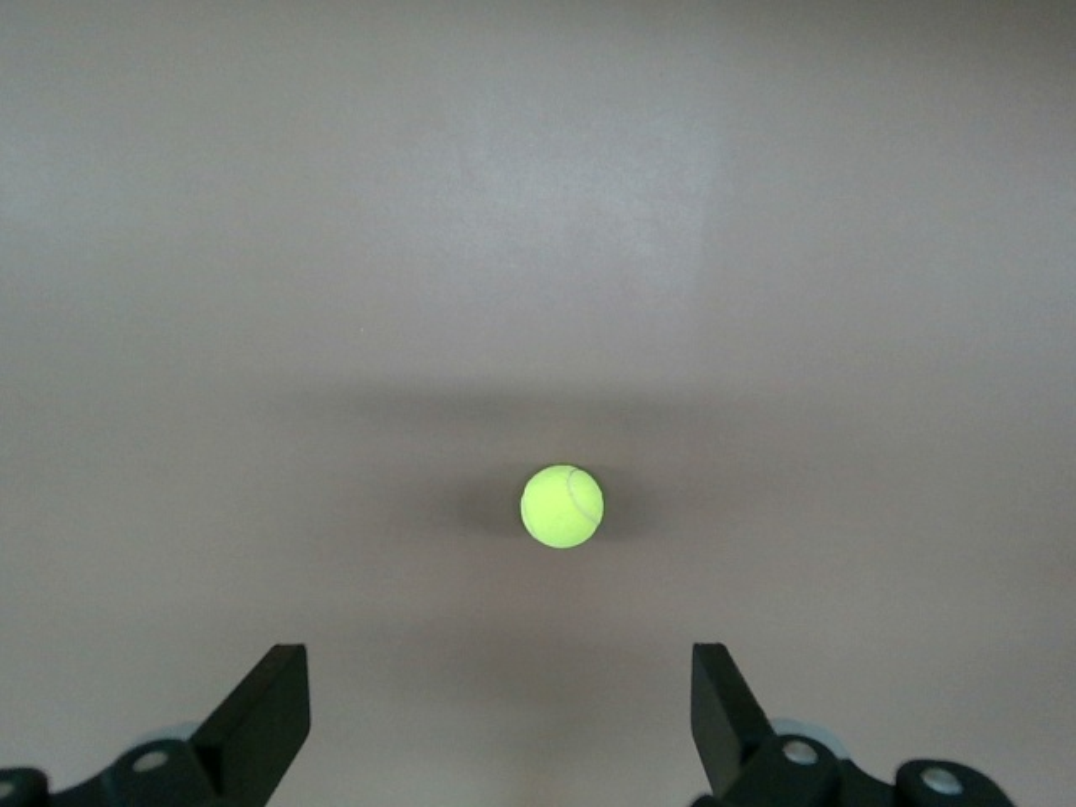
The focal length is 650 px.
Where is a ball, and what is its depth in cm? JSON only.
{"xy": [564, 505], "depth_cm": 47.3}
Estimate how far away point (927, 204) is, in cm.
49.7
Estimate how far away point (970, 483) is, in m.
0.542
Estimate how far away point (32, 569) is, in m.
0.566
